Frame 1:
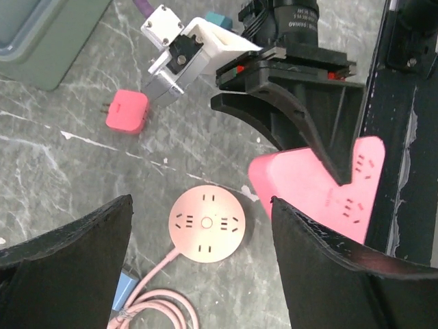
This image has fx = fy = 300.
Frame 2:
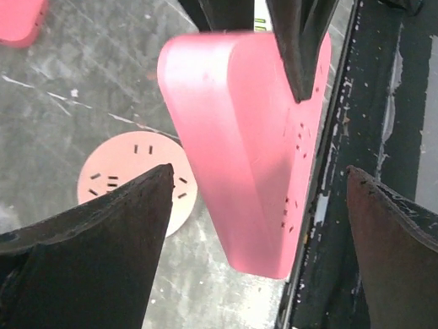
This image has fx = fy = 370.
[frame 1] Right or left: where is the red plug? left
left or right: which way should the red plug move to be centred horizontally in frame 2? right
